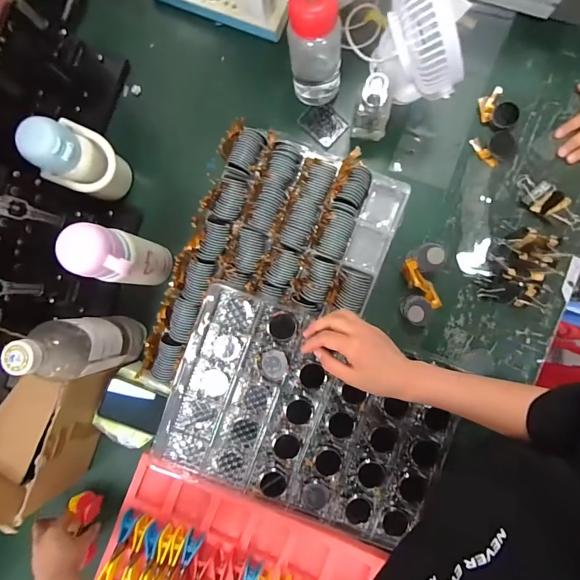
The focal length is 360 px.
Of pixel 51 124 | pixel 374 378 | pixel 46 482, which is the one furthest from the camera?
pixel 46 482

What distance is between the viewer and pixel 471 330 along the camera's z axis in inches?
23.32

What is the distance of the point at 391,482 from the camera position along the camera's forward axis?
0.566 m

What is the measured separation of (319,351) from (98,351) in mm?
305

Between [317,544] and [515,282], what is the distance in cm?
52.6

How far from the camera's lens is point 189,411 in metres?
0.559

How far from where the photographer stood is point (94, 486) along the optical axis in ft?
2.103

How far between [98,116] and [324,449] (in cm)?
69.7

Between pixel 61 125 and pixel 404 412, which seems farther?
pixel 404 412

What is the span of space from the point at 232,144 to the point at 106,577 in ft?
2.421

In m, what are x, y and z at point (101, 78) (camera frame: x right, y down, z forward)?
(-0.335, -0.376, 0.639)

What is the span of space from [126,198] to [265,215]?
0.260m

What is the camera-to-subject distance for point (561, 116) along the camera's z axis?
0.585 metres

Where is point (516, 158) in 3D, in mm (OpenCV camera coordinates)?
(371, -215, 589)

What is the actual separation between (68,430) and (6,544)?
42.3cm

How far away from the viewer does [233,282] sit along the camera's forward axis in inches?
22.35

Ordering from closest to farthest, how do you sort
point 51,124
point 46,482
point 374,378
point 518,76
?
point 374,378 < point 51,124 < point 46,482 < point 518,76

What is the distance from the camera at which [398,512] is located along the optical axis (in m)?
0.565

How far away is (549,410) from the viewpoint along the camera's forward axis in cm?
33.5

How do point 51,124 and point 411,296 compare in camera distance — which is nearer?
point 51,124

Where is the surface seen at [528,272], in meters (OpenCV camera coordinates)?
(0.367, -0.027, 0.553)

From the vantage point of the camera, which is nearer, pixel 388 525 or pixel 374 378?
pixel 374 378

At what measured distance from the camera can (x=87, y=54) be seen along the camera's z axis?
619 mm
